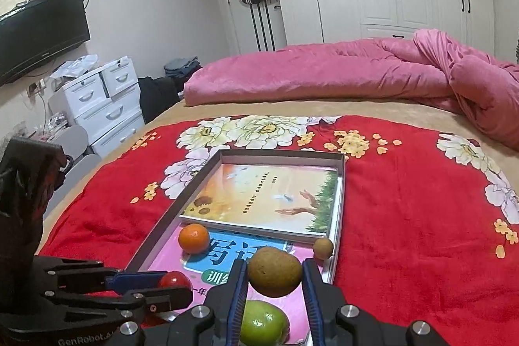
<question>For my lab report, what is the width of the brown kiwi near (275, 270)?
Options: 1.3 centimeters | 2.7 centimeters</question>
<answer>2.7 centimeters</answer>
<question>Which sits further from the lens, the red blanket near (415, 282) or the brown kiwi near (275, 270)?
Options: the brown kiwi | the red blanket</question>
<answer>the red blanket</answer>
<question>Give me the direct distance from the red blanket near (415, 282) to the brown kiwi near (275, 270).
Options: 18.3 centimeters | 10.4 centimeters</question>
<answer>18.3 centimeters</answer>
